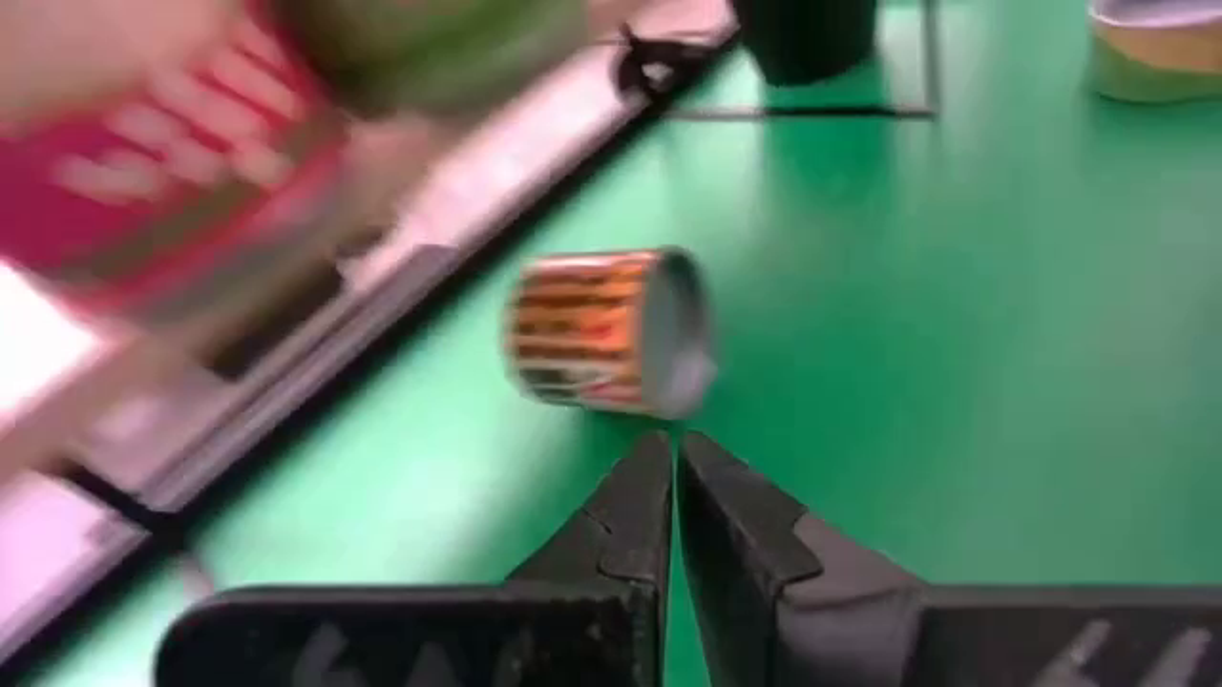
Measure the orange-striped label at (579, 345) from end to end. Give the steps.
Physical span ≈ 5.3 cm
Edge pixels: (578, 404), (583, 257)
Apparent span = √((583 − 578)² + (404 − 257)²) = 147 px
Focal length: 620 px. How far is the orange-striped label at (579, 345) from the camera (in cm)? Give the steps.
Depth = focal length × physical span / apparent span = 620 × 5.3 / 147 = 22.4 cm
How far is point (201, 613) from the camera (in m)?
0.035
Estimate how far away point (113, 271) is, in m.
0.100
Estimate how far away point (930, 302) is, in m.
0.235
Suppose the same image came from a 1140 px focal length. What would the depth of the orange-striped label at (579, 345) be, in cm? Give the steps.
Depth = focal length × physical span / apparent span = 1140 × 5.3 / 147 = 41.1 cm
